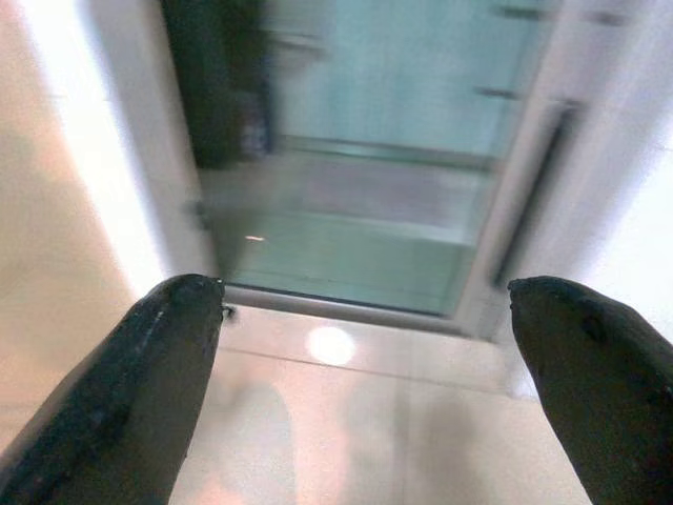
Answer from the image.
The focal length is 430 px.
The point at column 547, row 154 appears at a camera distance of 64.8 centimetres.
Measured point to point, the point at column 605, row 149 and the point at column 494, row 176 are 19.4 centimetres apart.
From the viewpoint, the point at column 314, row 214 is farther than the point at column 634, row 78 by approximately 43.6 centimetres.
From where the picture was taken, the point at column 494, row 176 is about 71.3 centimetres away.
The point at column 459, row 330 is at a depth of 85.4 centimetres.
As far as I can tell, the point at column 605, row 149 is 53.3 centimetres from the camera.
The real-world distance between the point at column 547, row 154 and the point at column 655, row 221 is approximately 18.5 centimetres.
A straight line from the point at column 314, row 214 to the point at column 459, row 330 would be 38.2 centimetres long.
